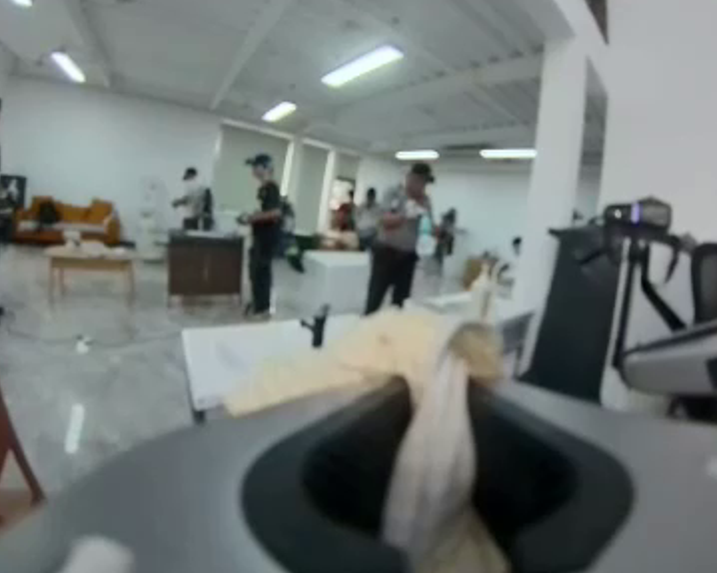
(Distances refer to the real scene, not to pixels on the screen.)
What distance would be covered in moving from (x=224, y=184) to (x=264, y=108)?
59.48 inches

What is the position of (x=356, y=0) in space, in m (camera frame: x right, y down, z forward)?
(-0.132, -2.172, 1.718)

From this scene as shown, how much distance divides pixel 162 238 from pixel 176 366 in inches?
144.14

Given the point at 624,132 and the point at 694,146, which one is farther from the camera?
the point at 624,132

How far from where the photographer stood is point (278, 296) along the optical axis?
383.2 centimetres

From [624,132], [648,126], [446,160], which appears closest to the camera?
[648,126]

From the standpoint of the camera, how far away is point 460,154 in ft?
17.406

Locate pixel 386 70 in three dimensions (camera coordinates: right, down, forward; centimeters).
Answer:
(22.6, -243.6, 287.3)

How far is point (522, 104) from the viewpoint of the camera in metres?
2.904

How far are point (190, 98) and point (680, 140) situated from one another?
21.442 ft

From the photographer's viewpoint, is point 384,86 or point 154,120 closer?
point 384,86

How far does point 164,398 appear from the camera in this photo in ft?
5.811

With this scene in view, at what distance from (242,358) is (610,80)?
10.842 ft

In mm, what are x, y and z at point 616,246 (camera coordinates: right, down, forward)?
(1044, -127, 943)

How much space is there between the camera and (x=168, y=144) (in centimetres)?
447.4

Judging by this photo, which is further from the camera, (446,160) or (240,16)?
(446,160)

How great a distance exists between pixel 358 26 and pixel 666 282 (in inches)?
115.34

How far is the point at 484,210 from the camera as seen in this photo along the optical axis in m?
5.242

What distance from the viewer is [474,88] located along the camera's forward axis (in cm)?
255.4

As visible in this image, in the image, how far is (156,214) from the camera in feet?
15.496

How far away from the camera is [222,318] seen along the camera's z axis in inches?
119.54

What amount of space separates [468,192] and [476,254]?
1.284 m

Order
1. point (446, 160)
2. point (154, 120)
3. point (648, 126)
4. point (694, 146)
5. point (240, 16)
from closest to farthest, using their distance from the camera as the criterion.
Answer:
1. point (694, 146)
2. point (648, 126)
3. point (240, 16)
4. point (154, 120)
5. point (446, 160)
